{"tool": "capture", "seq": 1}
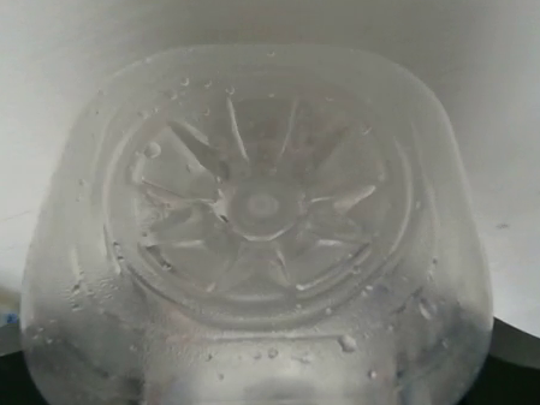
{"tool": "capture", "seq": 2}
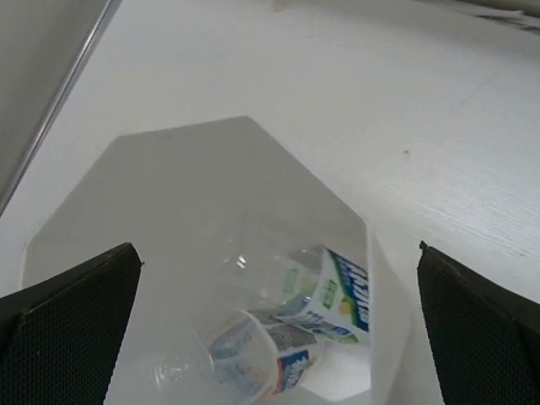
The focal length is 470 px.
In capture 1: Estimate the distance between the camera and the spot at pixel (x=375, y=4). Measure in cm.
Somewhere near 11.4 cm.
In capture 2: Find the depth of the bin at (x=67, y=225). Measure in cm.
Roughly 28.7 cm from the viewpoint.
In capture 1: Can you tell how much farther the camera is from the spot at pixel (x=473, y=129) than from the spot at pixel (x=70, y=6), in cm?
That's about 3.3 cm.
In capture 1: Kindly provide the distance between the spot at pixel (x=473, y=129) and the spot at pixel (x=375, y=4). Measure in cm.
~5.6 cm
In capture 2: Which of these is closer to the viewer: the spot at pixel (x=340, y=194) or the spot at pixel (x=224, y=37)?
The spot at pixel (x=340, y=194), it seems.
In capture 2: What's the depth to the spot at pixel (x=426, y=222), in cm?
Somewhere near 46.9 cm.
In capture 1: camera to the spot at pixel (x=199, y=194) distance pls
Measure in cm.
13.5 cm from the camera.
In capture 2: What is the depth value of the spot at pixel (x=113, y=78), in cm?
The spot at pixel (x=113, y=78) sits about 69.6 cm away.
